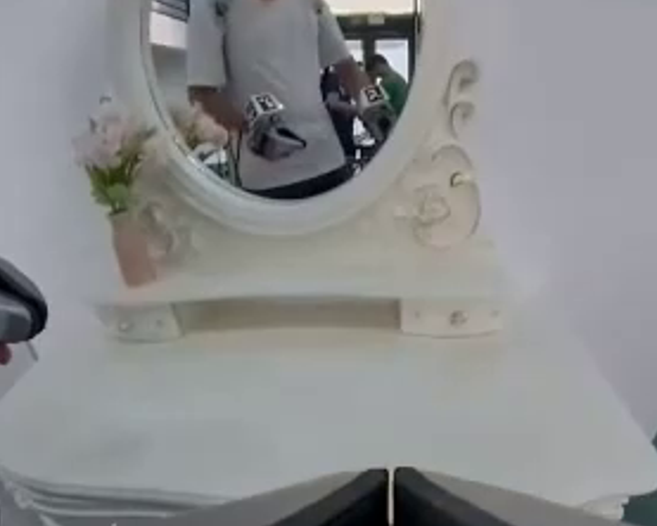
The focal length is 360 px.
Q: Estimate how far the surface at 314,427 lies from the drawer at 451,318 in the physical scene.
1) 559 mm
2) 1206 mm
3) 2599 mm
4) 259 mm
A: 4
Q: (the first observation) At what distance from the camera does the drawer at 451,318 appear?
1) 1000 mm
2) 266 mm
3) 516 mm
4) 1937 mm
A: 3
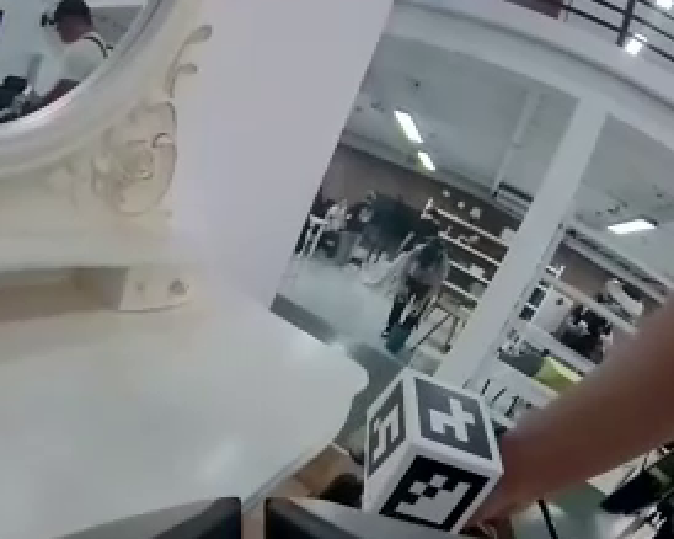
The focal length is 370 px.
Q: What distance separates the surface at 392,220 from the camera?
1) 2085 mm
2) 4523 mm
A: 2
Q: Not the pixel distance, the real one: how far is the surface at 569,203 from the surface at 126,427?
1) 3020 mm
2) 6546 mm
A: 1
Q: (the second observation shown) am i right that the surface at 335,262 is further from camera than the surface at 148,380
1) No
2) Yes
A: 2
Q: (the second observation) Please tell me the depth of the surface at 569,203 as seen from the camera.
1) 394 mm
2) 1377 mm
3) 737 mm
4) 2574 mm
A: 4
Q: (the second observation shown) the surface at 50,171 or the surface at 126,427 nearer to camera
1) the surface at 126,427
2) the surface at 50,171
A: 1
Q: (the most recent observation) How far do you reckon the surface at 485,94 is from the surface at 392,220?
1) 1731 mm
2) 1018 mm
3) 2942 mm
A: 1
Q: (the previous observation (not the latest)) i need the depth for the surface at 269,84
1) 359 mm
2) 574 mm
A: 2
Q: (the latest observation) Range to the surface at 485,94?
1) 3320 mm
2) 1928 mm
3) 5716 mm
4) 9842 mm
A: 1
